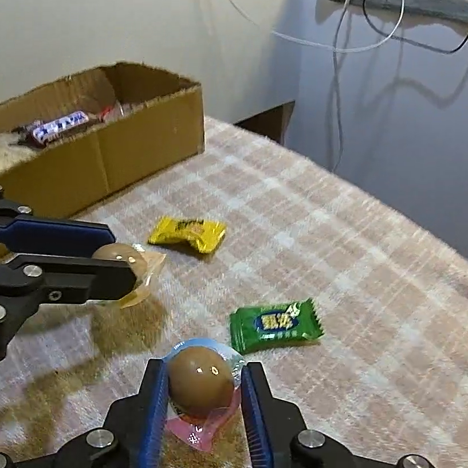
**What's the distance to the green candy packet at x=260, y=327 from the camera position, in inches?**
6.9 in.

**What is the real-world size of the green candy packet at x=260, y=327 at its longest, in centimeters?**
4.6 cm.

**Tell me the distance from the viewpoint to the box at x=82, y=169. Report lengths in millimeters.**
230 mm.

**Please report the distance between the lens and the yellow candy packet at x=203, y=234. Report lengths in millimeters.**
216 mm.

